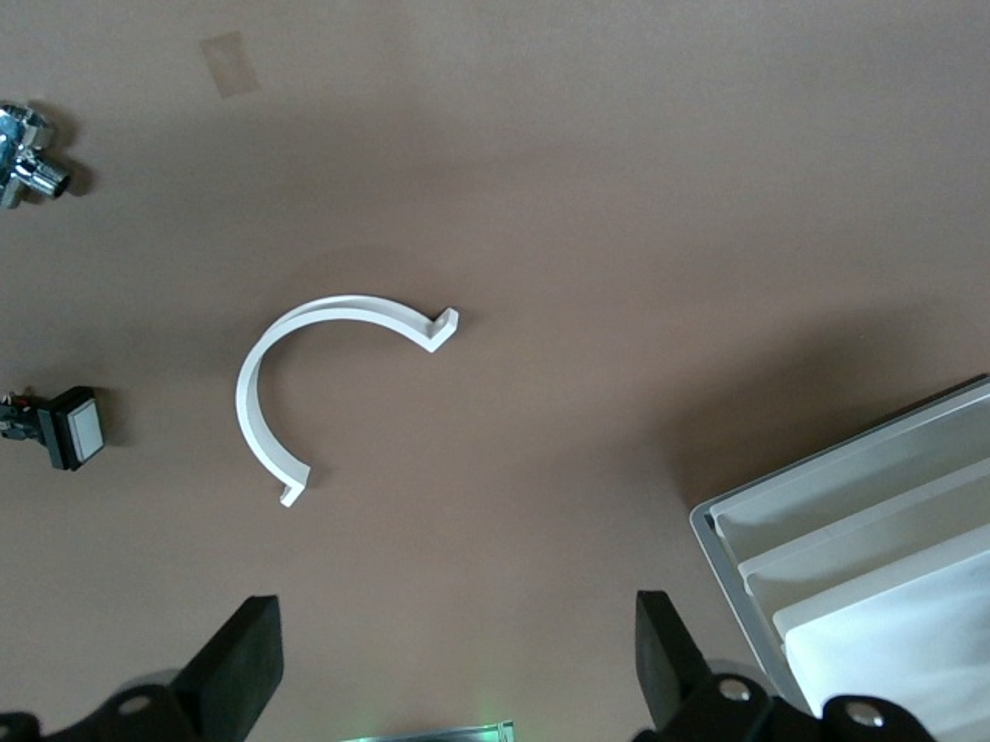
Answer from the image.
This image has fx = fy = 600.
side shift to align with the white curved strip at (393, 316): 60 millimetres to the left.
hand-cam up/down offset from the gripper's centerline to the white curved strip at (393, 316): 82 millimetres up.
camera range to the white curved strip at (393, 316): 395 millimetres.
